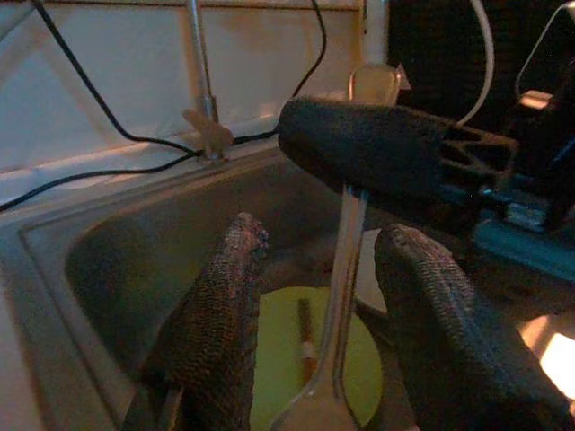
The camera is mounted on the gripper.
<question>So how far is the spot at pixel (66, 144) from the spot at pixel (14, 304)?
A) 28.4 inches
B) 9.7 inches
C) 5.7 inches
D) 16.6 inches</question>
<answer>B) 9.7 inches</answer>
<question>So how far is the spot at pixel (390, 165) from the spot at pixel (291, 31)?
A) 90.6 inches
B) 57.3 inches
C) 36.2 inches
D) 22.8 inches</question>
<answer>D) 22.8 inches</answer>
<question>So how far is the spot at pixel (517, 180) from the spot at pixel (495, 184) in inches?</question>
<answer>0.3 inches</answer>
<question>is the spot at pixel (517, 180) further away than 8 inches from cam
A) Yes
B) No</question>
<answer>B) No</answer>
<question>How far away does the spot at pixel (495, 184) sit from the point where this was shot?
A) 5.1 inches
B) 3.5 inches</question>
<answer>B) 3.5 inches</answer>
